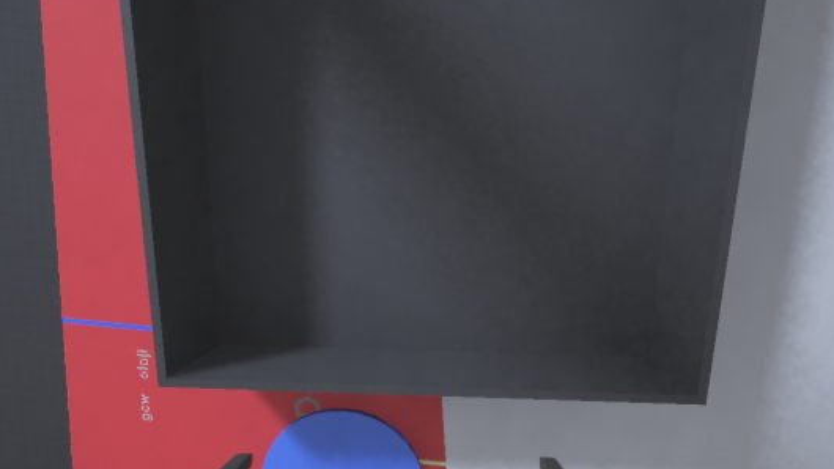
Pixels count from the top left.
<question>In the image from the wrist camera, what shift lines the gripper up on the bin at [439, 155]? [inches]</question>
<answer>0.6 in right and 4.1 in up should do it.</answer>
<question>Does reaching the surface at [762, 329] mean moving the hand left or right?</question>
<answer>Right.</answer>
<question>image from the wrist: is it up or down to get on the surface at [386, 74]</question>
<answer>Camera frame says up.</answer>
